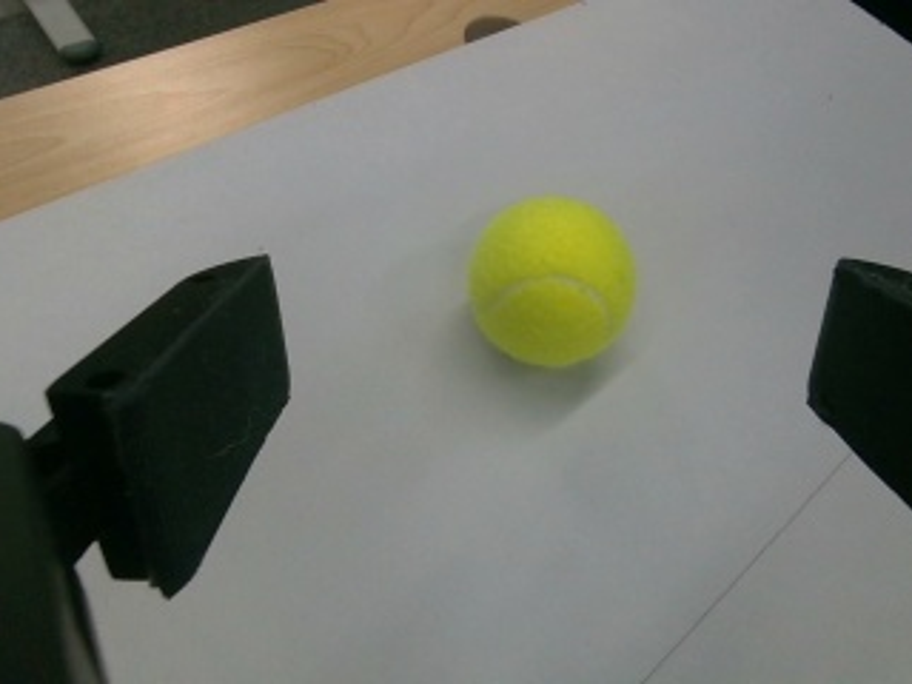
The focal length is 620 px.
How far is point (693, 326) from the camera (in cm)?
28.8
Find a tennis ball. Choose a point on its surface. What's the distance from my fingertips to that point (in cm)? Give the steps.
Where the fingertips would meet: pixel (537, 315), depth ≈ 10.8 cm
Tennis ball: pixel (551, 283), depth ≈ 21.8 cm
Forward = object depth - fingertip depth = 21.8 - 10.8 = 11.0 cm
Right of the fingertips ≈ 1.0 cm
Down from the fingertips ≈ -1.6 cm
Total distance = sqrt(forward^2 + right^2 + down^2) = sqrt(11.0^2 + 1.0^2 + (-1.6)^2) = 11.2 cm
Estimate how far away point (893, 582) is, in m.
0.24
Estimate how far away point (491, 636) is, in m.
0.21
